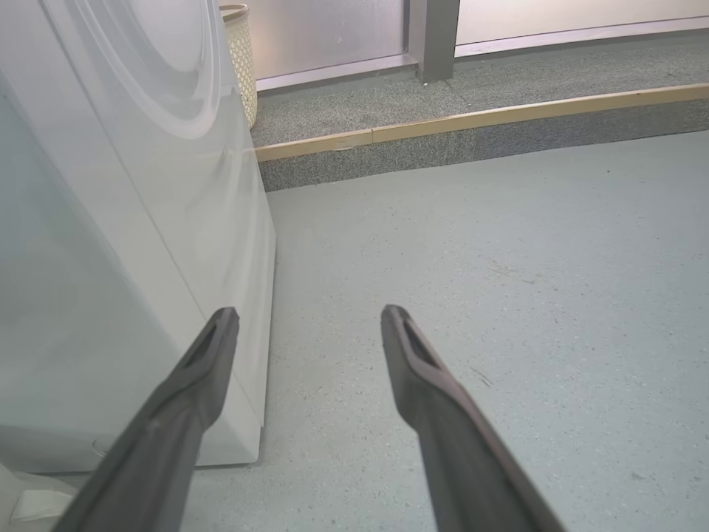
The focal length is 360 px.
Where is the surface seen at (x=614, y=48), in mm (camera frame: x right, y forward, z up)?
(734, 1087, 616)

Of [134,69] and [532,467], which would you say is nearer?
[134,69]

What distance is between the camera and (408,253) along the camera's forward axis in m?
0.720

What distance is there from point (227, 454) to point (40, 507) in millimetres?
175

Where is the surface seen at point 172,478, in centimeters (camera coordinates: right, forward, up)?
(-3.2, 6.1, -3.8)

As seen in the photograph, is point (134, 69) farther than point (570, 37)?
No

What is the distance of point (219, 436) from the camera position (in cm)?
35.4

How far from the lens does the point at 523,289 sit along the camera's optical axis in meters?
0.641

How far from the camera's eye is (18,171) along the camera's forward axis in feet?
0.467

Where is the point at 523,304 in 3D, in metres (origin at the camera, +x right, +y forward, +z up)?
(0.268, 0.618, -0.061)

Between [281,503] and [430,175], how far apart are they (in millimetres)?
750

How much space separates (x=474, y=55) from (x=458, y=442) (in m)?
1.178

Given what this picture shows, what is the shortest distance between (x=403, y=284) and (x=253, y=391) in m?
0.328

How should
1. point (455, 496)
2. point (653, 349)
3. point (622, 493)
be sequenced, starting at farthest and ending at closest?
1. point (653, 349)
2. point (622, 493)
3. point (455, 496)

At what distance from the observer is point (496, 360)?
547 mm

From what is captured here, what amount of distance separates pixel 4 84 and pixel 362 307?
548 mm

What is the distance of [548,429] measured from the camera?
0.475 m

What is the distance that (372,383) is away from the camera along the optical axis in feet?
1.734

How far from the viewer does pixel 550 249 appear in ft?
2.309

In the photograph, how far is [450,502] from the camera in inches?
2.64

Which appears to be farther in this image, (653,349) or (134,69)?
(653,349)

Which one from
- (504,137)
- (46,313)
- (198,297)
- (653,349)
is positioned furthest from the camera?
(504,137)

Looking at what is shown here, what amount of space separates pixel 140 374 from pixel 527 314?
551 mm
